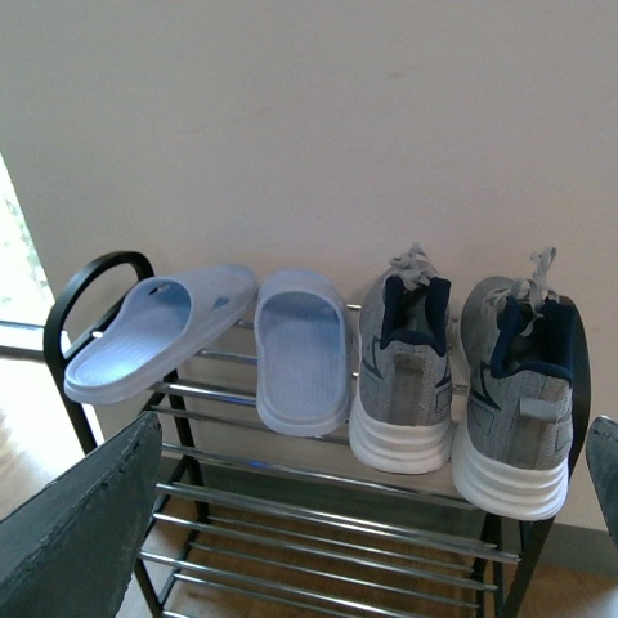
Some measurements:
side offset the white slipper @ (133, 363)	18.2 cm to the left
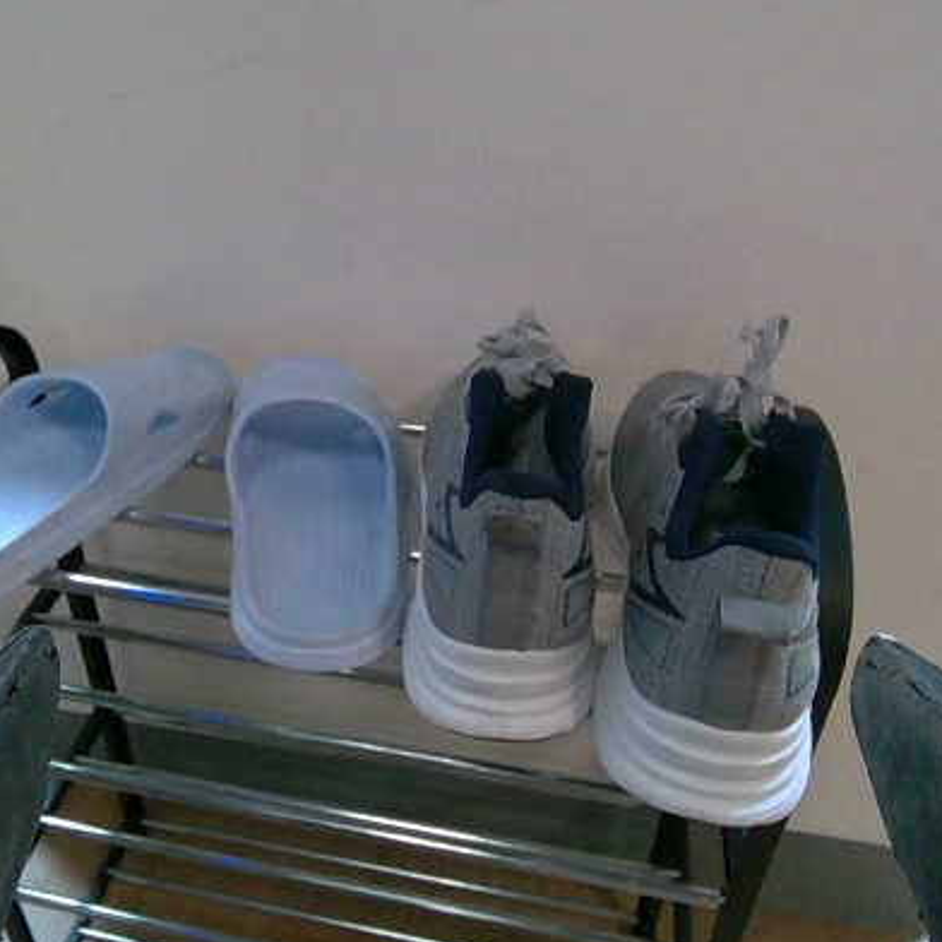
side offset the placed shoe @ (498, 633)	3.9 cm to the right
